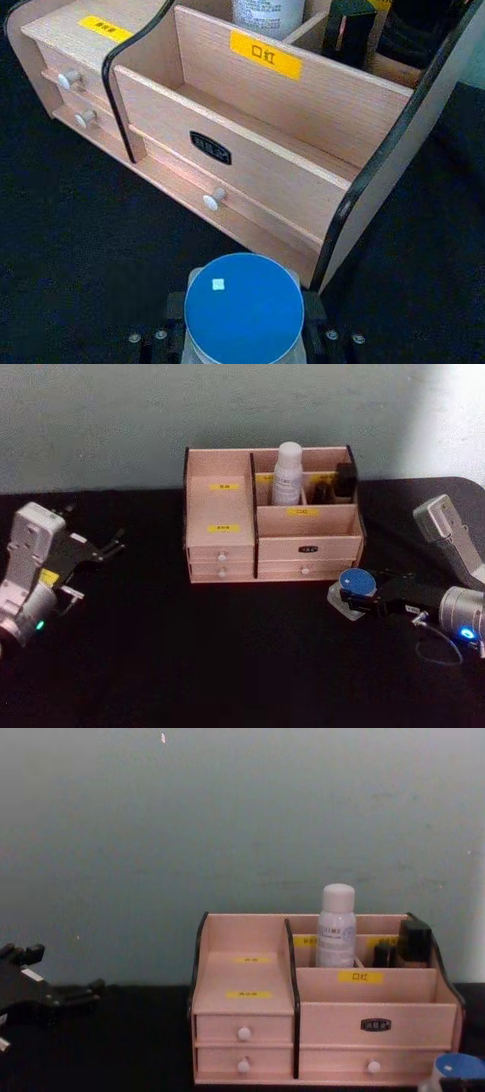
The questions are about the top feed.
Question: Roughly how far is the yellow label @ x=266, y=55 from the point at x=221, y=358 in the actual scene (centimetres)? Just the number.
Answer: 16.5

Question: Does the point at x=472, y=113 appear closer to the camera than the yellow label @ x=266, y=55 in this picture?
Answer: No.

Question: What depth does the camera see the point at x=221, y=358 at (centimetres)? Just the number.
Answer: 12.6

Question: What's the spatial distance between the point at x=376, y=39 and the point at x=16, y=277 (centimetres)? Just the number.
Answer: 27.0

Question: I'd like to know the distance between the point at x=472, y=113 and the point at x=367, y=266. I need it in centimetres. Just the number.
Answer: 17.8

